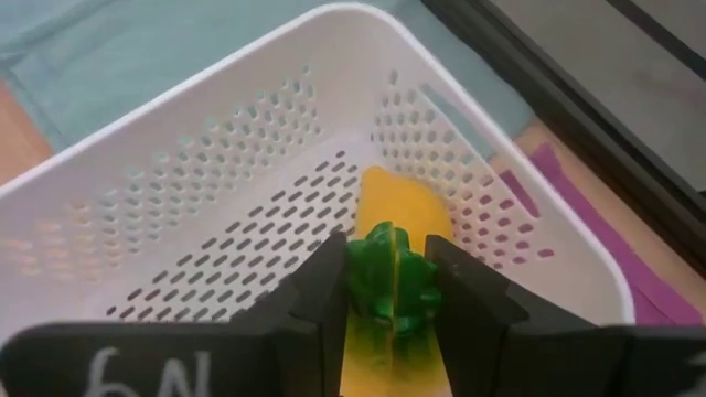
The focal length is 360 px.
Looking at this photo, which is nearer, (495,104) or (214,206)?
(214,206)

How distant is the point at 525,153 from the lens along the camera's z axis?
0.21 m

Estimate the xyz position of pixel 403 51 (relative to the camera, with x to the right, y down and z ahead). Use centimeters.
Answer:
(2.0, -5.6, 13.8)

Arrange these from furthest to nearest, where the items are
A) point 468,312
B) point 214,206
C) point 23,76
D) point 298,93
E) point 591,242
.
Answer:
point 23,76
point 214,206
point 298,93
point 591,242
point 468,312

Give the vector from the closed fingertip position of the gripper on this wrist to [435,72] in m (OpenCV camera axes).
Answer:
(0.021, -0.064, 0.024)

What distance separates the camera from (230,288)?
18.3 centimetres

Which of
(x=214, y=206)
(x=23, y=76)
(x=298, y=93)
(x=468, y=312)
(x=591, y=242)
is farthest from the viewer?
(x=23, y=76)

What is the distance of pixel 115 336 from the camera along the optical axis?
0.118ft

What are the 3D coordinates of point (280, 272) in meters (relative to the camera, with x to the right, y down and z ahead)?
(-0.037, 0.040, 0.186)

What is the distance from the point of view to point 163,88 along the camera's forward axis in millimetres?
213

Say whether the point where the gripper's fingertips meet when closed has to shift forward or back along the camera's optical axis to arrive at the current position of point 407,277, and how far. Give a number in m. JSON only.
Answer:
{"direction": "back", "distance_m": 0.022}

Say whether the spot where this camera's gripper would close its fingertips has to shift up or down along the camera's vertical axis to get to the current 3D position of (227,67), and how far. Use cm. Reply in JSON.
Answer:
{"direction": "up", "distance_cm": 6.4}

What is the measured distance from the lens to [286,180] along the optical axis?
0.20 metres

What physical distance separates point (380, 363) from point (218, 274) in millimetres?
121

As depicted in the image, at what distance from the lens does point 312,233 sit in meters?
0.19

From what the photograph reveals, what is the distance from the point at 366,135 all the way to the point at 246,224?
0.270 ft

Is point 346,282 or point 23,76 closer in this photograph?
point 346,282

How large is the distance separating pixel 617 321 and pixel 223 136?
0.16 m

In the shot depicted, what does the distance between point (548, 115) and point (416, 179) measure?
0.333ft

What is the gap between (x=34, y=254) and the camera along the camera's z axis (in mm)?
131

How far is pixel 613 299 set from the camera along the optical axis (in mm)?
116

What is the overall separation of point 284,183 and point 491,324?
0.503 feet

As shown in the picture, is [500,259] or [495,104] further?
[495,104]

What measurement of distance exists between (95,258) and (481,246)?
17.5 centimetres

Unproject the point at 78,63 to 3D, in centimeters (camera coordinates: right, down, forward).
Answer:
(-16.5, -8.0, 21.4)

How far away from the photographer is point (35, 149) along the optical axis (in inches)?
7.96

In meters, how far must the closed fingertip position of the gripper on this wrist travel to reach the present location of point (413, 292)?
0.02
